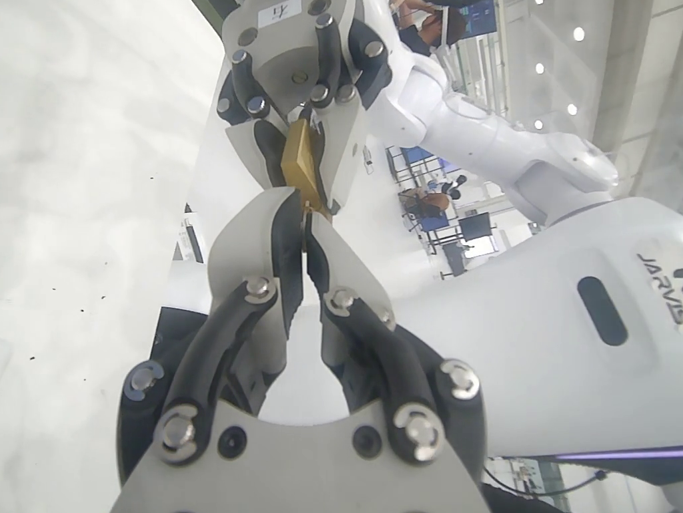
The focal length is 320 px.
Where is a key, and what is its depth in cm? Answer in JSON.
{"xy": [308, 208], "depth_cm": 13.3}
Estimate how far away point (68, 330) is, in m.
0.247
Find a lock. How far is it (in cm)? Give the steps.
Location: (299, 158)
Edge pixels: (283, 174), (316, 167)
Size in the image = √((316 − 283)² + (174 − 167)²) = 34 px
Physical size ≈ 1.4 cm
Distance = focal length × physical size / size in the image = 320 × 1.4 / 34 = 13.2 cm
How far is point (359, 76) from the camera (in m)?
0.144
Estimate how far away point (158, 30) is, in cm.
45.1
